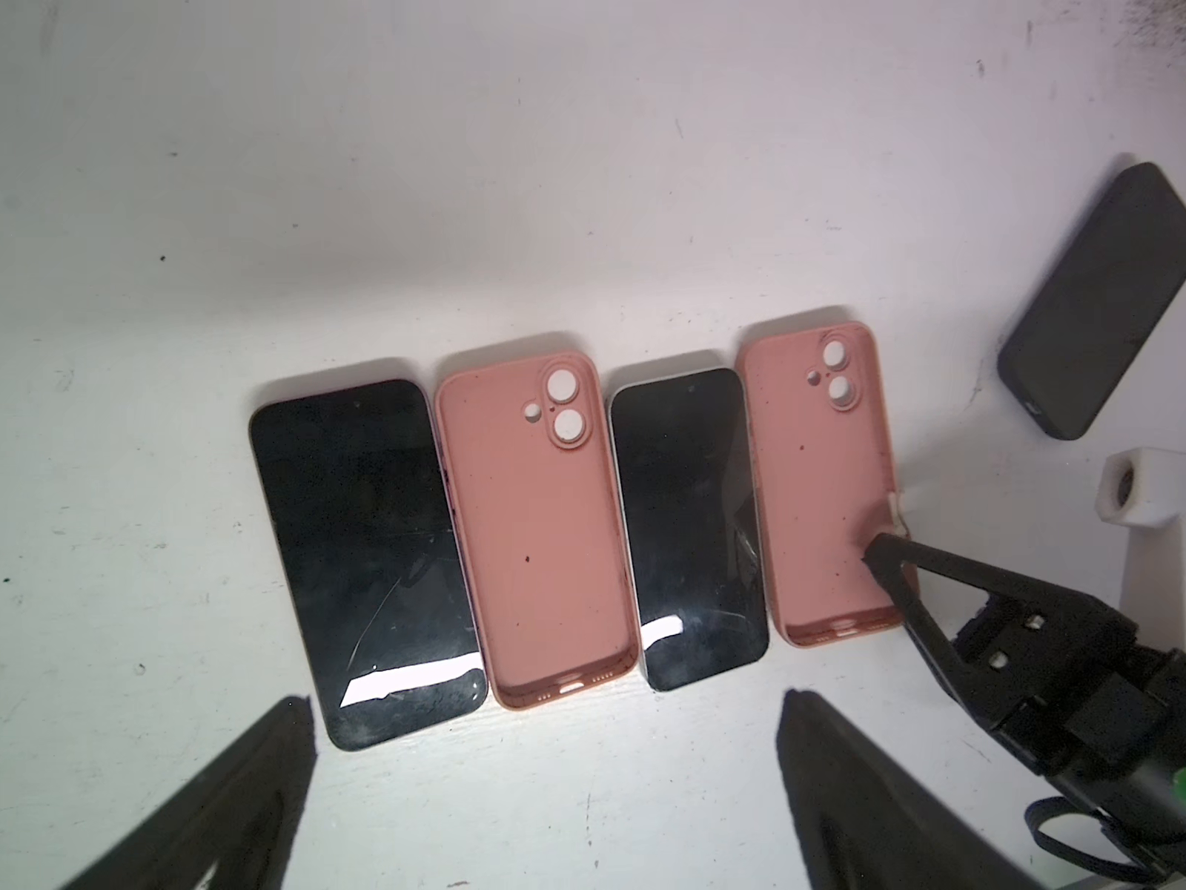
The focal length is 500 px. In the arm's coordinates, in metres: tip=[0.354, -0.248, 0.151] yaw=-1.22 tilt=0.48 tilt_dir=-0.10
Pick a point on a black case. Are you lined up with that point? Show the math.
Black case: pixel (1097, 301)
Spot straight below the gripper: (486, 542)
Offset right in the image ≈ 0.364 m
Offset up in the image ≈ 0.118 m
Image right, in the arm's axes = (cos(yaw), sin(yaw)) = (cos(-1.22), sin(-1.22)) = (0.344, -0.939)
Image up, in the arm's axes = (-sin(yaw), cos(yaw)) = (0.939, 0.344)
Move = offset right × image right + offset up × image up = 0.364 × (0.344, -0.939) + 0.118 × (0.939, 0.344) = (0.236, -0.301) m
New position = tip + move = (0.354, -0.248) + (0.236, -0.301) = (0.590, -0.549) m
Distance to move = √(0.236² + (-0.301)²) = 0.382 m
Lined up (within 0.02 m)? 0.382 ≥ 0.02, so no
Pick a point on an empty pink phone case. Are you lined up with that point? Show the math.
Empty pink phone case: pixel (531, 540)
Spot straight below the gripper: (486, 542)
Offset right in the image ≈ 0.021 m
Offset up in the image ≈ 0.000 m
Image right, in the arm's axes = (cos(yaw), sin(yaw)) = (cos(-1.22), sin(-1.22)) = (0.344, -0.939)
Image up, in the arm's axes = (-sin(yaw), cos(yaw)) = (0.939, 0.344)
Move = offset right × image right + offset up × image up = 0.021 × (0.344, -0.939) + 0.000 × (0.939, 0.344) = (0.007, -0.020) m
New position = tip + move = (0.354, -0.248) + (0.007, -0.020) = (0.361, -0.268) m
Distance to move = √(0.007² + (-0.020)²) = 0.021 m
Lined up (within 0.02 m)? 0.021 ≥ 0.02, so no
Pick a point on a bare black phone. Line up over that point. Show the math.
Bare black phone: pixel (366, 555)
Spot straight below the gripper: (486, 542)
Offset right in the image ≈ -0.052 m
Offset up in the image ≈ -0.002 m
Image right, in the arm's axes = (cos(yaw), sin(yaw)) = (cos(-1.22), sin(-1.22)) = (0.344, -0.939)
Image up, in the arm's axes = (-sin(yaw), cos(yaw)) = (0.939, 0.344)
Move = offset right × image right + offset up × image up = -0.052 × (0.344, -0.939) + (-0.002) × (0.939, 0.344) = (-0.020, 0.048) m
New position = tip + move = (0.354, -0.248) + (-0.020, 0.048) = (0.334, -0.200) m
Distance to move = √((-0.020)² + 0.048²) = 0.052 m
Lined up already (within 0.02 m)? 0.052 ≥ 0.02, so no
